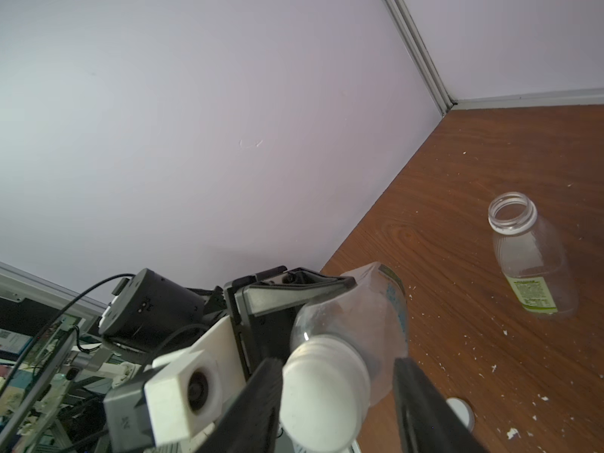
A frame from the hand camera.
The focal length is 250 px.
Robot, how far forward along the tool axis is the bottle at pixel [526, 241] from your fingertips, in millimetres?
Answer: About 167 millimetres.
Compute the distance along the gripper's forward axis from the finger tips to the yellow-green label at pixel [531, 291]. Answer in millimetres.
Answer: About 179 millimetres.
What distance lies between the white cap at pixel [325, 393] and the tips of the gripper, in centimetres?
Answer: About 1.6 centimetres.
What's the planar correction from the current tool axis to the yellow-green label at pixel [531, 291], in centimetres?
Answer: 24.2 centimetres right / 11.1 centimetres down.
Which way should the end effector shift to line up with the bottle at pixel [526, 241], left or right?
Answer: Right.
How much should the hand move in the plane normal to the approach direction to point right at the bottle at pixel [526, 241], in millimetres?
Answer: 203 millimetres right / 40 millimetres down.
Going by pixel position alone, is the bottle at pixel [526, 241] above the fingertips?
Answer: Yes.
